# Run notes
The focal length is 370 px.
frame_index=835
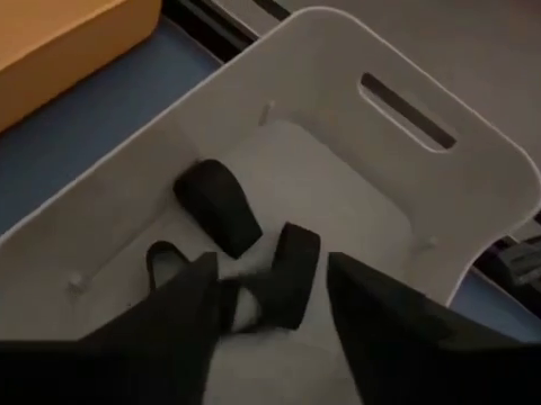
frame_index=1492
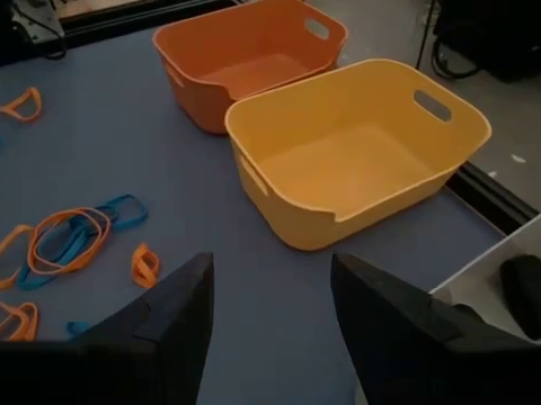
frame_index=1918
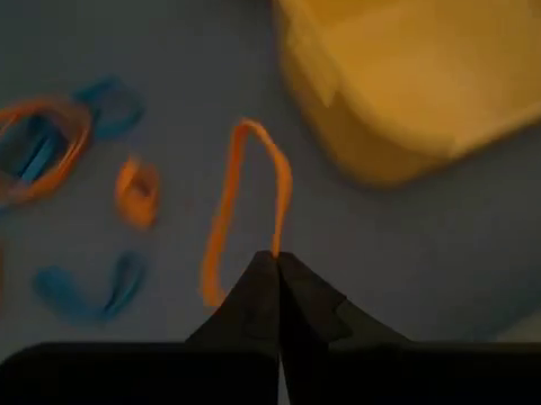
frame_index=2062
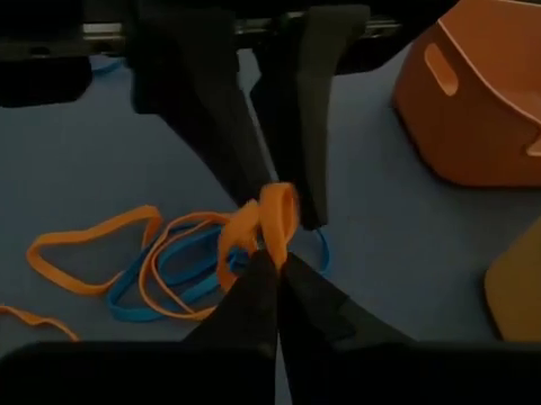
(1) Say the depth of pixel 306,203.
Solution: Its depth is about 13.5 centimetres.
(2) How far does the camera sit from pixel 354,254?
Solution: Pixel 354,254 sits about 22.7 centimetres away.
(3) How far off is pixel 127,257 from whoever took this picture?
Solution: I'd say 18.9 centimetres.
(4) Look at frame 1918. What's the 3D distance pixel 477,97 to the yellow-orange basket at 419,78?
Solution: Around 3.8 centimetres.
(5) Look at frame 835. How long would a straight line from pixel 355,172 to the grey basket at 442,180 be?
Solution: I'd say 5.2 centimetres.
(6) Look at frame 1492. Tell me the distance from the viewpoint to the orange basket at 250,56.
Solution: The depth is 51.4 centimetres.
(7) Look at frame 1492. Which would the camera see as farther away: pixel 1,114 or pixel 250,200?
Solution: Pixel 1,114, by depth.
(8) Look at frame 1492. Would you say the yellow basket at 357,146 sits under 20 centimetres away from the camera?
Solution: no
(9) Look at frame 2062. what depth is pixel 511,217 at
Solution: 28.2 centimetres or so.
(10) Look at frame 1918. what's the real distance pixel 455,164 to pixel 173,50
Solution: I get 20.1 centimetres.
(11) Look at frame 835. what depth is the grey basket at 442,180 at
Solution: Approximately 20.6 centimetres.
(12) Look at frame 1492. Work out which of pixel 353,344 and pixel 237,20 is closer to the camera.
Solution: That's pixel 353,344.
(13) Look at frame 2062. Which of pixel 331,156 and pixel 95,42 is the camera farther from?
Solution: Pixel 331,156, I'd say.
